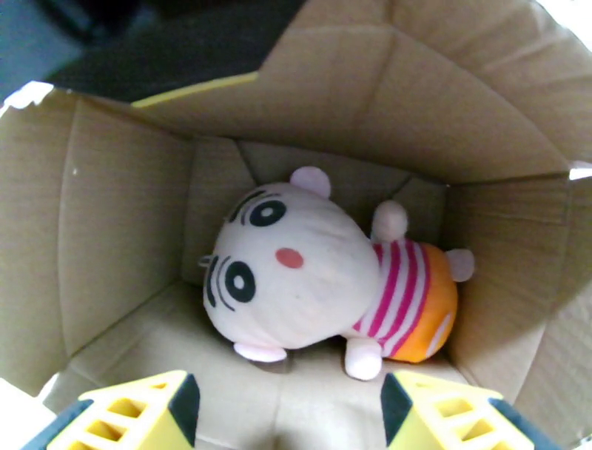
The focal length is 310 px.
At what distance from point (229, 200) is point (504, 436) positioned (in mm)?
234

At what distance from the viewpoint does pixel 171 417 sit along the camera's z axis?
0.211 ft

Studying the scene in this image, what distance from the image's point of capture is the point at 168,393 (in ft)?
0.226

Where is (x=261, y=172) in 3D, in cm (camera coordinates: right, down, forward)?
(-2.4, -4.2, 23.9)

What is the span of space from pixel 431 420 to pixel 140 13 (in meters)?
0.106

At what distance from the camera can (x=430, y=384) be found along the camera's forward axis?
0.072m

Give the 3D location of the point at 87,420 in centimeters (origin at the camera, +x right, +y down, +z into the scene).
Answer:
(-4.8, 4.6, 4.8)

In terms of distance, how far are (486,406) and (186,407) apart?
0.084 m

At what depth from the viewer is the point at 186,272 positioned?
256mm

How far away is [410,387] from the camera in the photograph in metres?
0.072

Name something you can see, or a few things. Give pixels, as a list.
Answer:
- plush doll (296, 289)

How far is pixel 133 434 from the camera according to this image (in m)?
0.049

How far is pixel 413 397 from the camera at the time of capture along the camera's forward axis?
66mm

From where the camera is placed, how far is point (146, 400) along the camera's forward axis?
0.217 feet
